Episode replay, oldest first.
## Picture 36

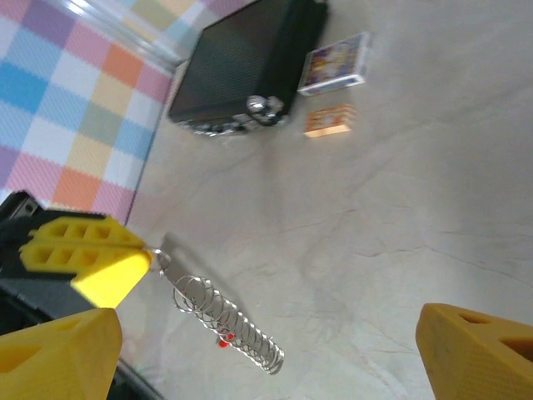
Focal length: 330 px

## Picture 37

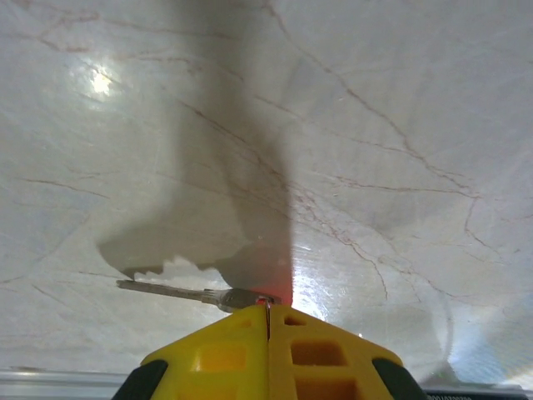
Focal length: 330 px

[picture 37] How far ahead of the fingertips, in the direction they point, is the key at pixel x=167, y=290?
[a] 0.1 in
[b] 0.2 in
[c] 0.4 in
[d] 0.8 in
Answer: [d] 0.8 in
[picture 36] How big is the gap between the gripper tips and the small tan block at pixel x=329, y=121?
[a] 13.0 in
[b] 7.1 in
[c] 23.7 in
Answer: [a] 13.0 in
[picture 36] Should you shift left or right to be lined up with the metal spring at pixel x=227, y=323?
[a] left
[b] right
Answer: [a] left
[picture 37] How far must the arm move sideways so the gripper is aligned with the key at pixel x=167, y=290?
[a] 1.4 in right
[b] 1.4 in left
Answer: [b] 1.4 in left
